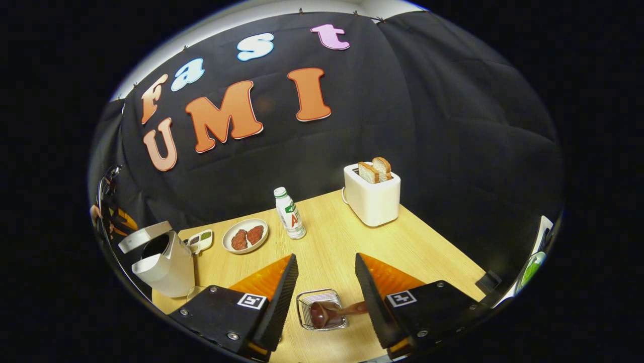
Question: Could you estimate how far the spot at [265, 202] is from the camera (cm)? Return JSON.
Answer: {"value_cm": 78}

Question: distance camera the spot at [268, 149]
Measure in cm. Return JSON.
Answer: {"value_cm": 67}

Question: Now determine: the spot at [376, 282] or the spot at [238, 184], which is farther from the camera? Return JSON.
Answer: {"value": "spot at [238, 184]"}

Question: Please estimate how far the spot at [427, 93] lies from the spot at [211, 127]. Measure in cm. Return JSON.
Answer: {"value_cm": 102}

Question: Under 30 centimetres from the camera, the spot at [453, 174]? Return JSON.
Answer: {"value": false}

